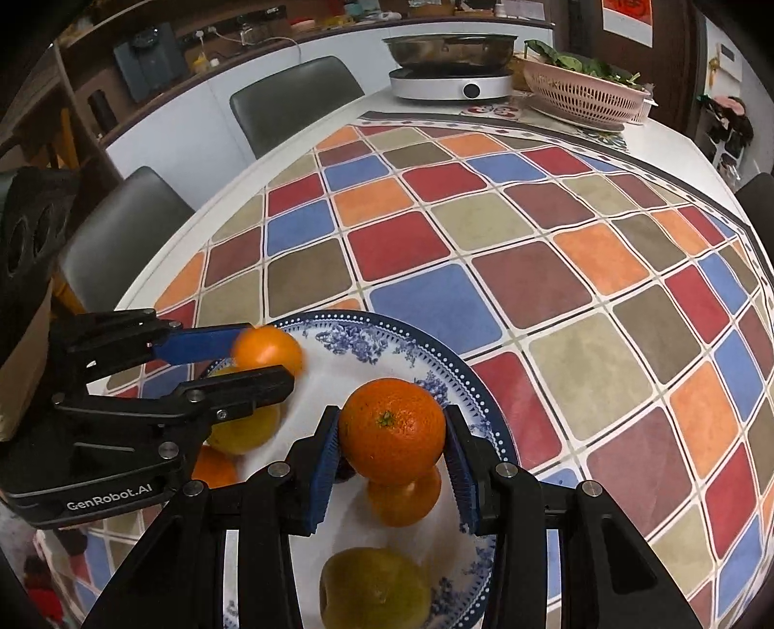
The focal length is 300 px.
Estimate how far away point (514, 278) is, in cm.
19.0
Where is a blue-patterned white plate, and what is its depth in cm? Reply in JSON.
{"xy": [350, 348], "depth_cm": 17.3}
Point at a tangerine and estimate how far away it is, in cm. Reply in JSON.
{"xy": [391, 422], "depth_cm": 9.4}
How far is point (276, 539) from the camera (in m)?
0.050
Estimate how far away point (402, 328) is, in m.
0.167
